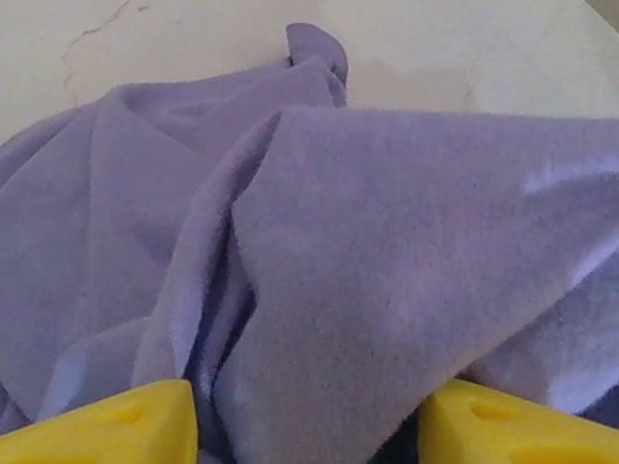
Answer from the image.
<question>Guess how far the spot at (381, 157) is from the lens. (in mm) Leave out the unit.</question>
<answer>102</answer>
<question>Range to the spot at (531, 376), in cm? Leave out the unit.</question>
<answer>9</answer>
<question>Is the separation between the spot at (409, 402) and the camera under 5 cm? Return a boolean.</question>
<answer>false</answer>
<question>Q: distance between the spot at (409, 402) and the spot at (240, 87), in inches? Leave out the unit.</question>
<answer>11</answer>
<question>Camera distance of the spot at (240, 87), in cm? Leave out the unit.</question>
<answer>35</answer>
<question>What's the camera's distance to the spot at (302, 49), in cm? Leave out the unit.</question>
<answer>37</answer>
